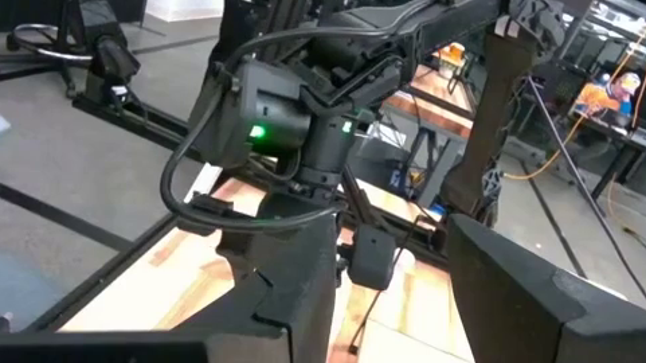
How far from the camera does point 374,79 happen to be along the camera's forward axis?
1.088 ft

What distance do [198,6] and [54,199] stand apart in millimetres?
2918

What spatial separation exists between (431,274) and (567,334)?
0.62 metres

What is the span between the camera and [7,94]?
7.635 ft

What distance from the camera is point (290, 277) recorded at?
2.91 inches

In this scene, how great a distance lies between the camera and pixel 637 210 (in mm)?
4207

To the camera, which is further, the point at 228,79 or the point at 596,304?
the point at 228,79

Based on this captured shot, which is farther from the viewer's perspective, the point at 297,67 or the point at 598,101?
the point at 598,101

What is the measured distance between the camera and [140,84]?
9.495 feet

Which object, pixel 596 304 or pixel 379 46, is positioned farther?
pixel 379 46

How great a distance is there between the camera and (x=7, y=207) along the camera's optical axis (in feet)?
5.52

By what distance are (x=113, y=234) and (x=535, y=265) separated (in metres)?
1.86

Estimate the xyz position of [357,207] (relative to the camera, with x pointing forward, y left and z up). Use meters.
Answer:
(0.679, -0.055, -0.040)

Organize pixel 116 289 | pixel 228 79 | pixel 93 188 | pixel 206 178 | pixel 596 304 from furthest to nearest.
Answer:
pixel 93 188 > pixel 206 178 > pixel 116 289 > pixel 228 79 > pixel 596 304

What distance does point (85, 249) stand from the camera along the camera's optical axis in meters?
1.63

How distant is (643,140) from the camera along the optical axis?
3.80 m

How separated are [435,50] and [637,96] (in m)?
4.67

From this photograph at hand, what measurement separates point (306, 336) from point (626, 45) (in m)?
5.16

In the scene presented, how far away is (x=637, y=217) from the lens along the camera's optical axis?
408.8 centimetres

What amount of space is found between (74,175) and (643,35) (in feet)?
15.84

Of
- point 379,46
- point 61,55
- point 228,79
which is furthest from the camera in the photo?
point 61,55

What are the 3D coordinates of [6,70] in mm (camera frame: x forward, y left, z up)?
(2517, 1739, 613)

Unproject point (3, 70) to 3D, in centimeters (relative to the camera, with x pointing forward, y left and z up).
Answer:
(249.6, 173.8, 60.7)
